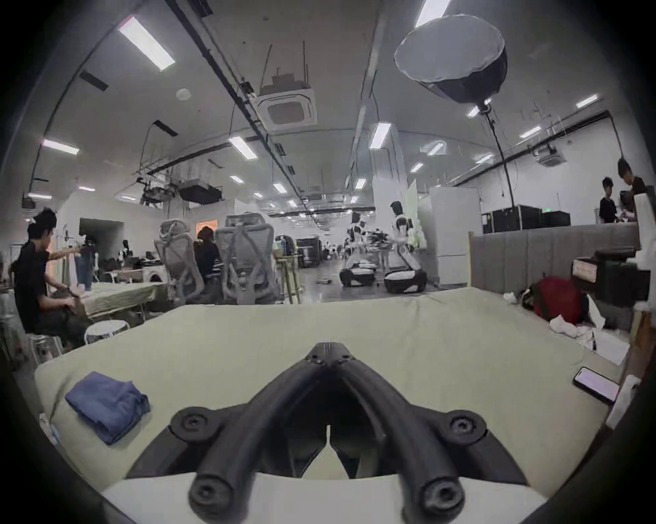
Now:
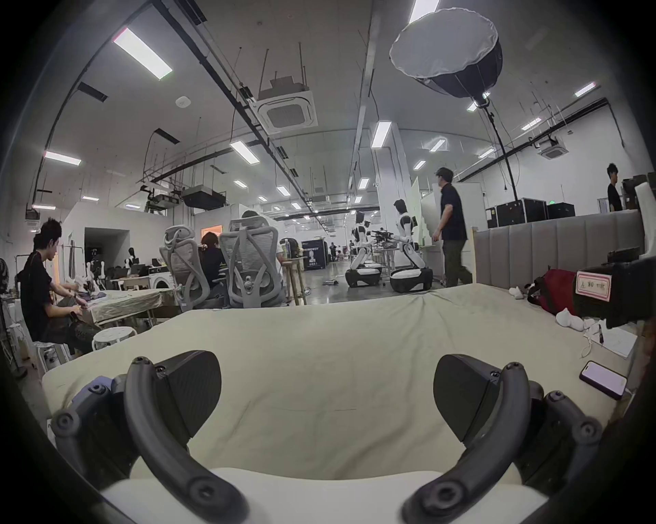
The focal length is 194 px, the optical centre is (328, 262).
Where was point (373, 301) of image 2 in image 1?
[367, 302]
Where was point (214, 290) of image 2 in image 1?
[208, 285]
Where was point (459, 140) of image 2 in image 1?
[458, 145]
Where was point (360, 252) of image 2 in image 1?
[355, 252]
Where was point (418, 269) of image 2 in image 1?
[412, 271]
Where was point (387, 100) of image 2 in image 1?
[389, 101]
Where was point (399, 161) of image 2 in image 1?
[397, 163]
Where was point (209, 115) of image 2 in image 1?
[209, 109]
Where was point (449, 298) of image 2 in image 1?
[443, 301]
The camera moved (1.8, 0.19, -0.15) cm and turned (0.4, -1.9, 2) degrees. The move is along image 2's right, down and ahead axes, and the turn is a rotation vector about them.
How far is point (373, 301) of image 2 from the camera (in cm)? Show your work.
Same point in image 1: (367, 302)
Lens distortion: small
Corrected for the turn = (367, 302) rotated by (-0.4, 1.9, -2) degrees = (375, 302)
Disparity in x = 375 − 373 = 2 px, too small to triangulate
Depth ≈ 103.9 cm
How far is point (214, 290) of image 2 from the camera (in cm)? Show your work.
Same point in image 1: (208, 285)
Lens distortion: too large to triangulate
Depth ≈ 161.5 cm
